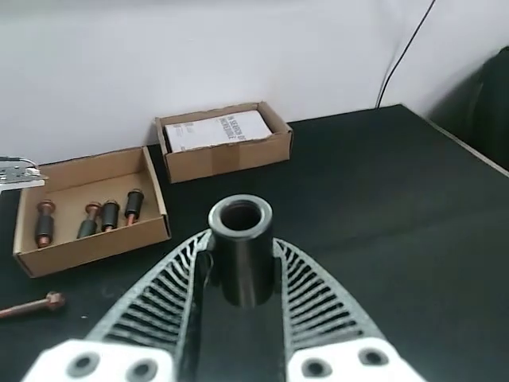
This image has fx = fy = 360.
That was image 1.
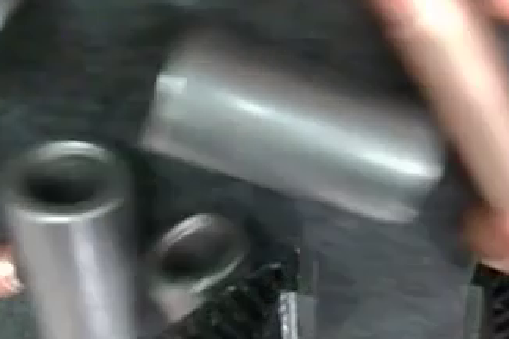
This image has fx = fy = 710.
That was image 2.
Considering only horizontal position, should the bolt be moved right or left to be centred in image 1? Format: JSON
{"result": "right"}
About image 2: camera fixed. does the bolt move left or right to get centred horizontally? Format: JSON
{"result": "left"}
